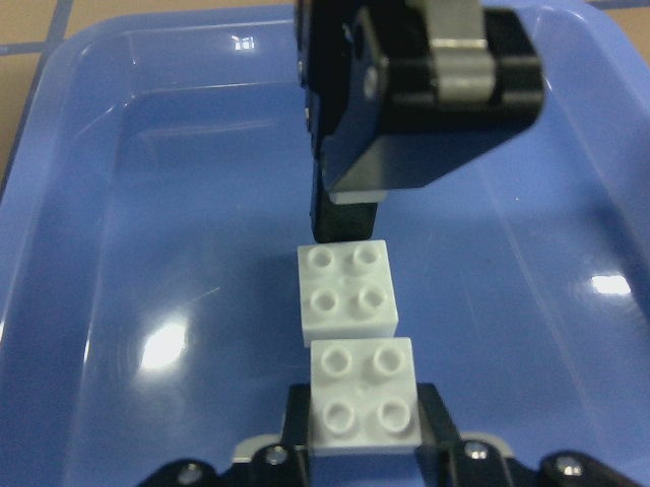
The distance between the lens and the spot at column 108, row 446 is 153mm.
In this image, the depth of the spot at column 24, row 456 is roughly 141mm.
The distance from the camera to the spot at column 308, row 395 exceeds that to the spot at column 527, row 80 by 82mm.
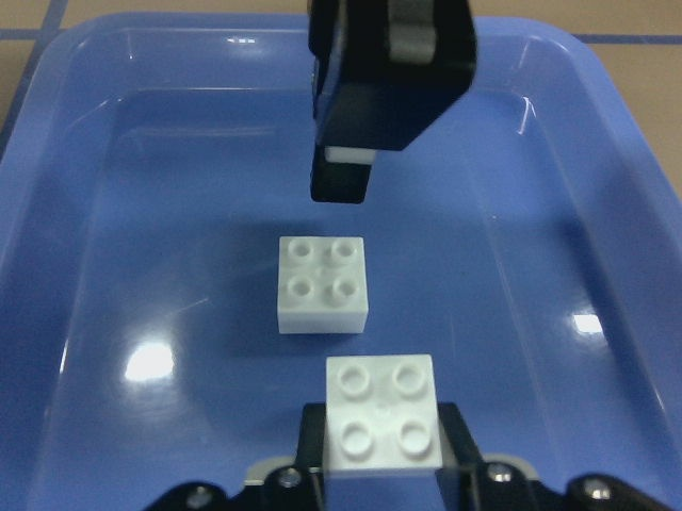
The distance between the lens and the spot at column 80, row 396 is 171mm.
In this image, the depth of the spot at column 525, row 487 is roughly 103mm.
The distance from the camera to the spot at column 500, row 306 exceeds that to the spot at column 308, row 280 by 29mm.
